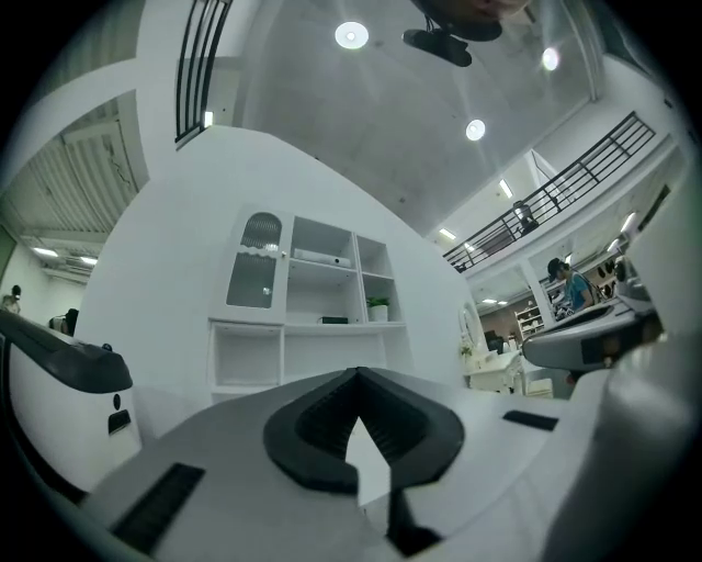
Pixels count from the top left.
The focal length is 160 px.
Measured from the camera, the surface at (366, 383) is 3.7 inches away.
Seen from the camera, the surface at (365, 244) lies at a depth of 46.4 inches.
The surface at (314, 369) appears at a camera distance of 32.4 inches.
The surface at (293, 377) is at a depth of 29.8 inches.
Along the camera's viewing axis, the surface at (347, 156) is 135.4 inches out.
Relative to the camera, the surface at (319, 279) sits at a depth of 38.4 inches.
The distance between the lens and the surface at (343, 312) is 40.8 inches.
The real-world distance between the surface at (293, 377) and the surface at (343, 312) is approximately 18.8 inches.
